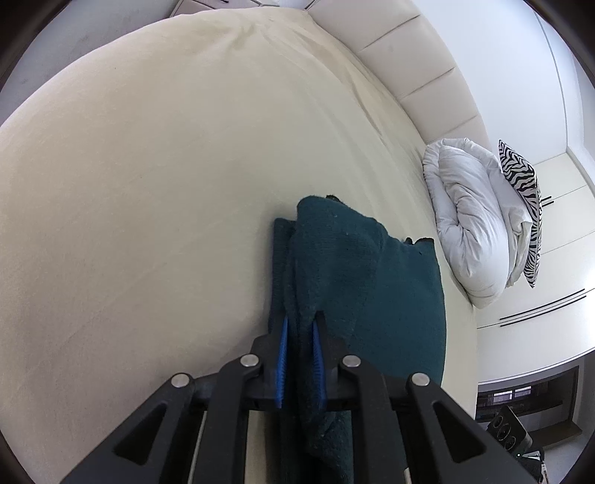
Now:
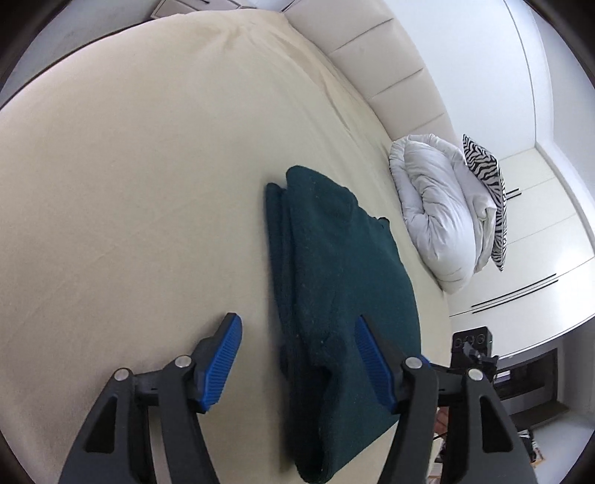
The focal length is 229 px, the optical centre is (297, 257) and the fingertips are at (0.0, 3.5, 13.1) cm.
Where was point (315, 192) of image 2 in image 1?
[334, 226]
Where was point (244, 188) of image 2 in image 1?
[246, 224]
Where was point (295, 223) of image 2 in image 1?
[307, 265]
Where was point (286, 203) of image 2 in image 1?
[296, 247]
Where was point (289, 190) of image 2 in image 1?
[300, 226]
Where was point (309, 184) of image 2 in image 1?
[326, 217]
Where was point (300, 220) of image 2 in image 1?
[314, 261]
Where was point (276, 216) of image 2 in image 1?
[284, 260]
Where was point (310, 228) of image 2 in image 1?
[326, 269]
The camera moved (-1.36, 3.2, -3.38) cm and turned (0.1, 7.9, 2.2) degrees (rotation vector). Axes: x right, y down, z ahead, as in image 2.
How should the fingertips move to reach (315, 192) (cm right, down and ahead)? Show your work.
In image 1: (334, 226)
Lens distortion: small
With the camera's turn undone = (334, 226) rotated by (-0.1, -7.9, -2.2) degrees = (301, 226)
Shift in y = 226 − 192 = 34 px
Pixels from centre = 226 − 257 = -31 px
Depth = (focal length × move down − pixels from centre × move ahead) ÷ shift = (229 × 3.2 − (-31) × (-3.38)) ÷ 34 = (732.8 − 104.78) ÷ 34 = 628.02 ÷ 34 = 18.5 cm
Right of the camera ≈ 1.5 cm
Down from the camera ≈ -5.4 cm
Offset = (right, down, depth) − fingertips = (1.5, -5.4, 18.5) − (0.0, 3.5, 13.1) = (1.5, -8.9, 5.4) cm
Would closing now pinch that exact spot? no
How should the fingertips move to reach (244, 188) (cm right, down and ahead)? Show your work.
In image 1: (246, 224)
Lens distortion: small
With the camera's turn undone = (246, 224) rotated by (-0.1, -7.9, -2.2) degrees = (210, 226)
Shift in y = 226 − 188 = 38 px
Pixels from centre = 226 − 257 = -31 px
Depth = (focal length × move down − pixels from centre × move ahead) ÷ shift = (229 × 3.2 − (-31) × (-3.38)) ÷ 38 = (732.8 − 104.78) ÷ 38 = 628.02 ÷ 38 = 16.5 cm
Right of the camera ≈ -4.1 cm
Down from the camera ≈ -5.2 cm
Offset = (right, down, depth) − fingertips = (-4.1, -5.2, 16.5) − (0.0, 3.5, 13.1) = (-4.1, -8.7, 3.4) cm
Would closing now pinch that exact spot? no
